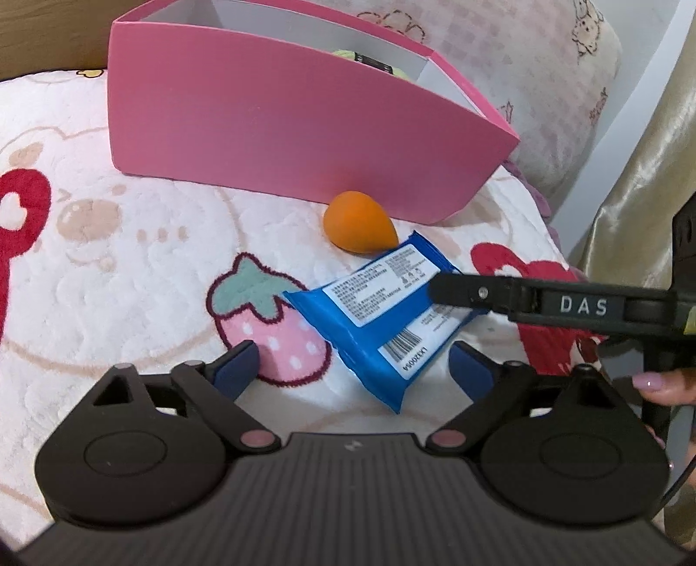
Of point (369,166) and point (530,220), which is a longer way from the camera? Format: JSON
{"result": "point (530,220)"}

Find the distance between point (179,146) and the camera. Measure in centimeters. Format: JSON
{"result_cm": 17.7}

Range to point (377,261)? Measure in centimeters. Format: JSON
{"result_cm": 20.4}

